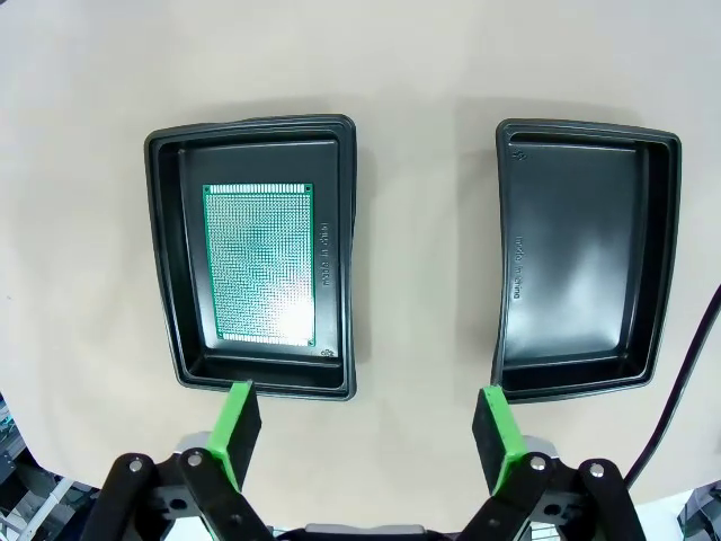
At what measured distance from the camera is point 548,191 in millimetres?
247

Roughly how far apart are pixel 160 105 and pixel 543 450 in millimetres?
304

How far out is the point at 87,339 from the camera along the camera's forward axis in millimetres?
324

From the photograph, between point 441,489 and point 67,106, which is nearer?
point 67,106

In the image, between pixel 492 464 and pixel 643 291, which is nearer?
pixel 492 464

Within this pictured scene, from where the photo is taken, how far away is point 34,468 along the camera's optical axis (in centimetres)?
151.9

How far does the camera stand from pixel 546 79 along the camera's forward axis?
223 mm

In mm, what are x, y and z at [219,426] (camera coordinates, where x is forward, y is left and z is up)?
(108, 41, -42)

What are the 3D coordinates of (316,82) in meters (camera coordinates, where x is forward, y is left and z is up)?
(0.239, 0.028, 0.129)

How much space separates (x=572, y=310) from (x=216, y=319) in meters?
0.271

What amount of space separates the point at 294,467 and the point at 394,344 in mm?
161

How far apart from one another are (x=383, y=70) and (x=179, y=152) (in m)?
0.151

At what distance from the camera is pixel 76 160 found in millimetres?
268

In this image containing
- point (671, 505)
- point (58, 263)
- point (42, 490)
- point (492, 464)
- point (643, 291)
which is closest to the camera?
point (492, 464)

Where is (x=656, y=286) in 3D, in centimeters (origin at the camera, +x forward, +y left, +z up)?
(23.8, -21.7, -0.4)

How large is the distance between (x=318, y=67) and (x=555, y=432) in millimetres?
345

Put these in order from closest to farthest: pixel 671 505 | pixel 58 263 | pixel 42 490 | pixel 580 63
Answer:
pixel 580 63
pixel 58 263
pixel 671 505
pixel 42 490

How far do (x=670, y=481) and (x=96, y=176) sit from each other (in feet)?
2.170

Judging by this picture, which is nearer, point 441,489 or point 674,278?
point 674,278

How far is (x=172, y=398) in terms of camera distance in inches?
13.11

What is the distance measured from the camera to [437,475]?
13.12 inches

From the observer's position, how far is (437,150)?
0.247 meters

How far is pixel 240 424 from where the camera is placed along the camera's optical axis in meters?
0.115
